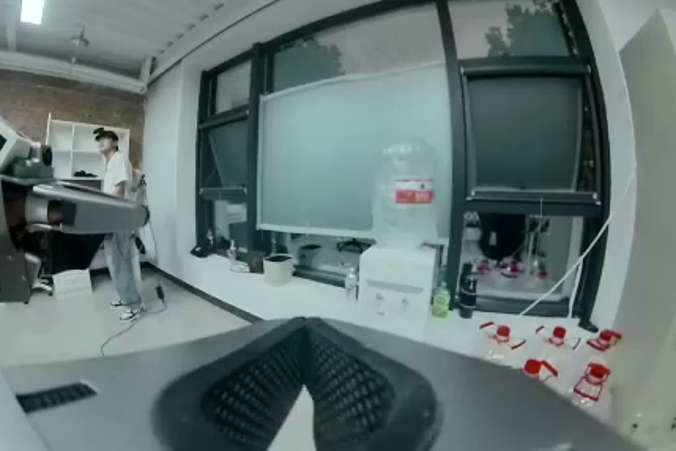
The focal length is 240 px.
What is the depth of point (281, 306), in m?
1.644
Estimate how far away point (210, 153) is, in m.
2.554
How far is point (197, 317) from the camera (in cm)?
183.5
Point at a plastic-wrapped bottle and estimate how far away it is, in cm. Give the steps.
Pixel: (405, 177)
Endpoints: (404, 144), (404, 248)
Apparent size = 248 - 144 = 104 px
True size: about 42.1 cm
Depth = focal length * true size / apparent size = 240 * 42.1 / 104 = 97.2 cm
